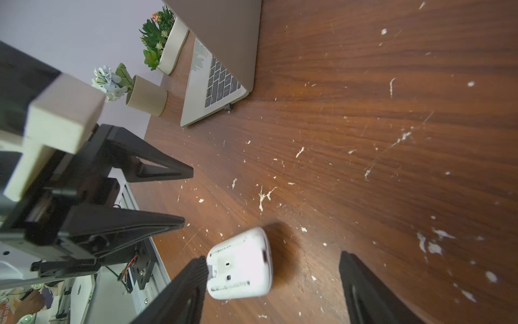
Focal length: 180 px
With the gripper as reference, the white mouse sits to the left.
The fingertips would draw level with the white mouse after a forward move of 0.051 m.
